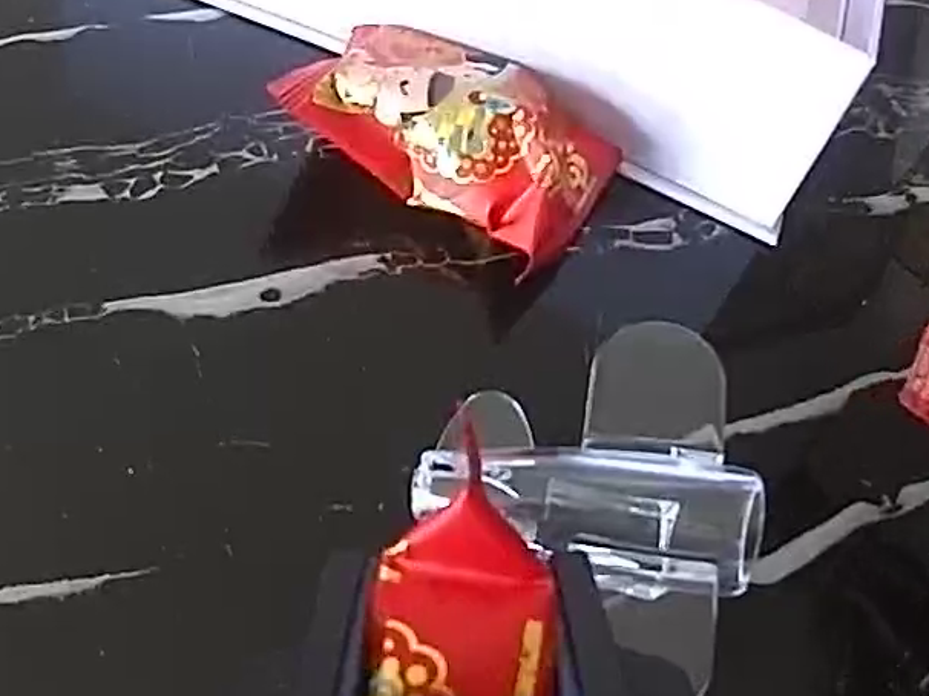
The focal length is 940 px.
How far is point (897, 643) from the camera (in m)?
0.17
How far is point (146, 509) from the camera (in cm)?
15.8
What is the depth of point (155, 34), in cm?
23.2
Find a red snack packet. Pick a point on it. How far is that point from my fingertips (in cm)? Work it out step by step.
Where the fingertips would meet: pixel (456, 570), depth ≈ 13.1 cm
Red snack packet: pixel (466, 134), depth ≈ 19.3 cm
Ahead = object depth - fingertip depth = 19.3 - 13.1 = 6.2 cm
Right of the fingertips ≈ 0.2 cm
Down from the fingertips ≈ -7.5 cm
Straight-line distance = √(ahead² + right² + down²) = √(6.2² + 0.2² + (-7.5)²) = 9.7 cm
